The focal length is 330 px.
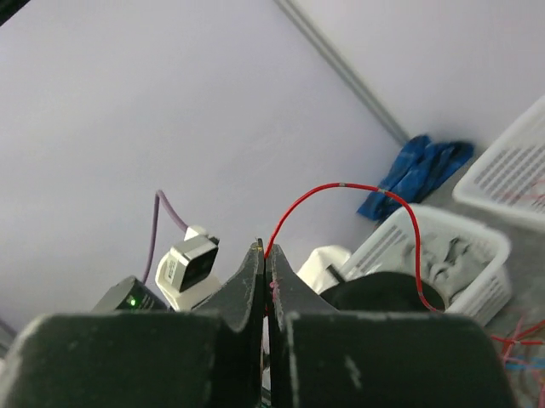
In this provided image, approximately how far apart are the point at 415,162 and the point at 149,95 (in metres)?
0.66

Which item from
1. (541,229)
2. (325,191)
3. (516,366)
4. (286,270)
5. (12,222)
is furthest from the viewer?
(325,191)

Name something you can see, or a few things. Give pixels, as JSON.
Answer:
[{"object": "red cable", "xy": [341, 184]}]

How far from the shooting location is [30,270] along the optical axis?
2.388 feet

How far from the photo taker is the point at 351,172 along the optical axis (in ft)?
3.06

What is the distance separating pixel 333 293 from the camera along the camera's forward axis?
603 millimetres

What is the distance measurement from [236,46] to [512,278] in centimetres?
74.8

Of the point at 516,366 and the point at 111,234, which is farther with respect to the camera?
the point at 111,234

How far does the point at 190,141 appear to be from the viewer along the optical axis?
2.639ft

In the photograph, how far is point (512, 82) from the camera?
1.997 feet

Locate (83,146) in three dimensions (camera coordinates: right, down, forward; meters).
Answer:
(-0.421, -0.131, 0.740)

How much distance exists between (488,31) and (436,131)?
31.3 centimetres

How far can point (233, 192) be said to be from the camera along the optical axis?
2.764 ft

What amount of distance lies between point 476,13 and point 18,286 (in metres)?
1.05

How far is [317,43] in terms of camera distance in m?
0.86

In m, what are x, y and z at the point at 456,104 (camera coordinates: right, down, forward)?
(0.415, -0.224, 0.739)

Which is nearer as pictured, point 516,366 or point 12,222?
point 516,366

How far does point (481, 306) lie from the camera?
448 mm
